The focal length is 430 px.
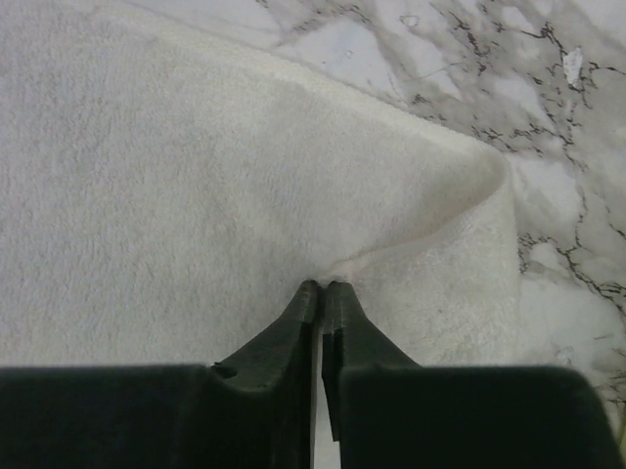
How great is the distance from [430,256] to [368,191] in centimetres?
3.5

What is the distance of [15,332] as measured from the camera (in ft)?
0.461

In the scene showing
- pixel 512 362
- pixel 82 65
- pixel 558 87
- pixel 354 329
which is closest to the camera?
pixel 354 329

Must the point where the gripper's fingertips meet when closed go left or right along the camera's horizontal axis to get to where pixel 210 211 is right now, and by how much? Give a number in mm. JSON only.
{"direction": "left", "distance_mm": 38}

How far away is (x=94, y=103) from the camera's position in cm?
13.1

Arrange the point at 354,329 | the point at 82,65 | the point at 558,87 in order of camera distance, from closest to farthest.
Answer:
the point at 354,329, the point at 82,65, the point at 558,87

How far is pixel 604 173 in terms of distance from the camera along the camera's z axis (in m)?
0.162

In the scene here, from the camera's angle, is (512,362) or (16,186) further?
(512,362)

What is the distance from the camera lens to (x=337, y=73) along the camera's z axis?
140mm

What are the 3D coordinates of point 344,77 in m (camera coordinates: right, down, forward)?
(0.011, -0.052, 0.141)

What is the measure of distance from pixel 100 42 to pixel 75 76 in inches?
0.48

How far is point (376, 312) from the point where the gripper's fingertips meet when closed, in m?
0.022

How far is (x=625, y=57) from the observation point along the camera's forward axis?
154 millimetres

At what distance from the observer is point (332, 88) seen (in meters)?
0.141

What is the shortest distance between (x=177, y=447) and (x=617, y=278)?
202 millimetres

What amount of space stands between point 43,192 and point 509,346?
0.177 metres

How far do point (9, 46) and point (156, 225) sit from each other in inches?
2.47

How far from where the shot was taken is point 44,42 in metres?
0.126

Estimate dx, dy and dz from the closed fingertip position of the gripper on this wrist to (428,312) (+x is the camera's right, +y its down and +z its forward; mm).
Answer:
(39, 11, 11)

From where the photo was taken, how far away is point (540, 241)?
0.164m

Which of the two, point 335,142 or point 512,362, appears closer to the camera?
point 335,142

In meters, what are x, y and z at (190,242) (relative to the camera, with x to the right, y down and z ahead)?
(-0.040, 0.003, 0.142)

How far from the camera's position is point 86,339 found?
0.144 m

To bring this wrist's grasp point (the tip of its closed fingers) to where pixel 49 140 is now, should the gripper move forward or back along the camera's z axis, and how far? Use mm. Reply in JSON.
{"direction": "back", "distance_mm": 18}

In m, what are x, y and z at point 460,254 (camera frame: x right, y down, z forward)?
(0.056, 0.008, 0.157)

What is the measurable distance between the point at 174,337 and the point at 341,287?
2.38 inches

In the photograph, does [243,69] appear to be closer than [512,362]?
Yes
